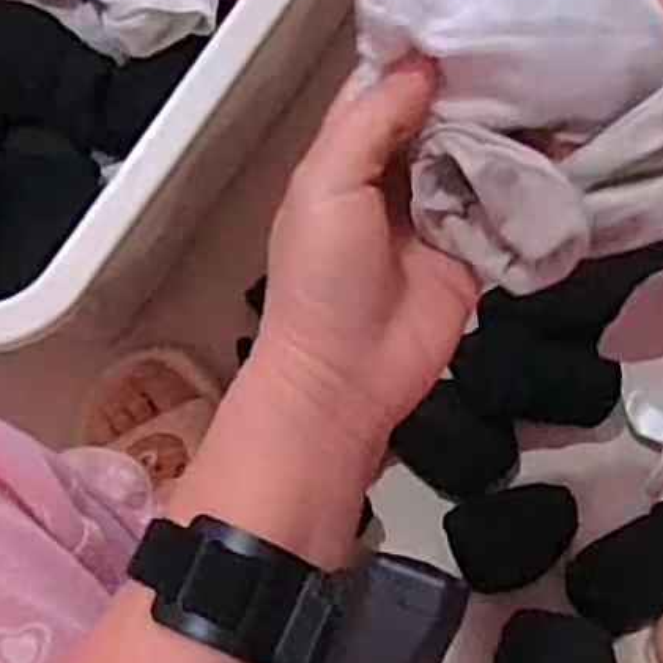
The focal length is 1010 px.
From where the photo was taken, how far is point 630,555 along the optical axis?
69.4 centimetres

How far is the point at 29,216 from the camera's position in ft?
1.850

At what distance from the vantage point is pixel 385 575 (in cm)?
30.0

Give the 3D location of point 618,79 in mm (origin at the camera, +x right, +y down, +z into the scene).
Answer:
(94, -82, 342)

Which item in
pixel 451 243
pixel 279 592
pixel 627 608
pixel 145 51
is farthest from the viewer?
pixel 627 608

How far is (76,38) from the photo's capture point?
0.588m

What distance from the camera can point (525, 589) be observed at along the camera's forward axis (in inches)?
27.32

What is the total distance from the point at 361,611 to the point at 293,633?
0.023m

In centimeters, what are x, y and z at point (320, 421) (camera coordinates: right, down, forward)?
(-0.3, 2.9, 32.3)

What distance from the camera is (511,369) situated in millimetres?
691

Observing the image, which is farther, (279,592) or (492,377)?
(492,377)

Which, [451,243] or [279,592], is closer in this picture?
[279,592]

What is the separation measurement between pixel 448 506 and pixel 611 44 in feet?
1.380

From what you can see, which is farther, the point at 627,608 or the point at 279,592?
the point at 627,608

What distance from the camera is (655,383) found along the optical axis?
0.729 m

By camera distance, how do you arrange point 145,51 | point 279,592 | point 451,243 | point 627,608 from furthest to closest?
point 627,608, point 145,51, point 451,243, point 279,592

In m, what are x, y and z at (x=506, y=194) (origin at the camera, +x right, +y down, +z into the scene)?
(0.057, -0.043, 0.334)

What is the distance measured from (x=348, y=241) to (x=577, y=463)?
0.435 m

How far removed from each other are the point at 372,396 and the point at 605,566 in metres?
0.427

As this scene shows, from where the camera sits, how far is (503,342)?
27.15 inches

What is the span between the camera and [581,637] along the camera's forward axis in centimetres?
68.5

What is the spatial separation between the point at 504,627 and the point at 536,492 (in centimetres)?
9.7

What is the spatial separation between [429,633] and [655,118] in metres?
0.178
